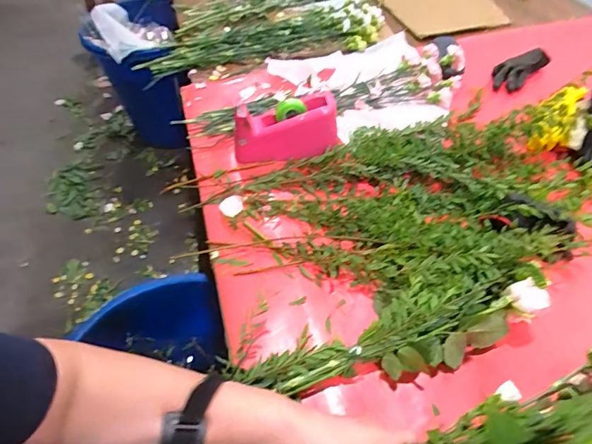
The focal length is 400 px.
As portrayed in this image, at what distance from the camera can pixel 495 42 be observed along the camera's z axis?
105.9 cm

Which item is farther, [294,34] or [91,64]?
[91,64]

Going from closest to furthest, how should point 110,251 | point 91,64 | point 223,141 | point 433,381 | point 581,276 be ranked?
point 433,381
point 581,276
point 223,141
point 110,251
point 91,64

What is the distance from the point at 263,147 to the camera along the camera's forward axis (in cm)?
78.3

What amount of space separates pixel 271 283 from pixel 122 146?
159.3 cm

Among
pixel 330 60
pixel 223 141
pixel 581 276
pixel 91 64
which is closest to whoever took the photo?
pixel 581 276

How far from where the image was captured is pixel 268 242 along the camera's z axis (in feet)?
2.185

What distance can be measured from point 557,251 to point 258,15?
3.310 ft

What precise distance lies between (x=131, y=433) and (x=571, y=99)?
94.4 centimetres

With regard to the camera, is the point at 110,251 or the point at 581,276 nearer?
the point at 581,276

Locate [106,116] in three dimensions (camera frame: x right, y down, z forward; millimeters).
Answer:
(-954, -531, 2092)

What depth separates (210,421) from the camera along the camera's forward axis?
339mm

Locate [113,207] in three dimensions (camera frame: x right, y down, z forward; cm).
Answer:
(-76.3, -6.1, 174.2)

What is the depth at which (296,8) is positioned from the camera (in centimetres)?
119.5

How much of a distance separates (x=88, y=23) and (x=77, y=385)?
1.695 meters

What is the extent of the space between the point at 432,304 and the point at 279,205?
0.310 meters

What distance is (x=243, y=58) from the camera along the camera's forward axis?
1.041 m

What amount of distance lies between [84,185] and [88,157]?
180 mm

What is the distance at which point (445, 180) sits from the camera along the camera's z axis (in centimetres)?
72.0

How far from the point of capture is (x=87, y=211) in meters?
1.750

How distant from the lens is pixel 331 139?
0.785m

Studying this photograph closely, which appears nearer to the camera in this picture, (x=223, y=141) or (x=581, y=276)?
(x=581, y=276)

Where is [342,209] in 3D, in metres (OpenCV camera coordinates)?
(0.081, -0.021, 0.691)
